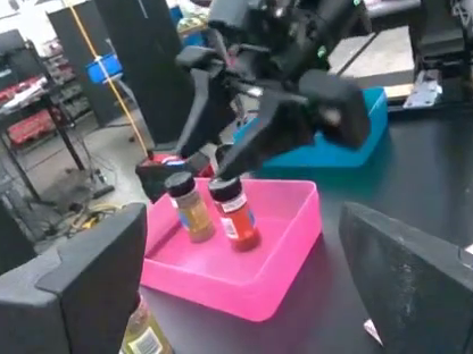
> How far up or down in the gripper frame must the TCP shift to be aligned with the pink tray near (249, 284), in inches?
7.6 in down
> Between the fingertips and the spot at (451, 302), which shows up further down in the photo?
the spot at (451, 302)
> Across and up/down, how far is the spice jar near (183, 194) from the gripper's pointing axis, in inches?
2.1 in left, 7.3 in down
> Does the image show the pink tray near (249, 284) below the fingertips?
yes
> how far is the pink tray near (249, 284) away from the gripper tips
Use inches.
11.1 in
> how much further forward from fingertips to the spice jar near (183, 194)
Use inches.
15.3 in
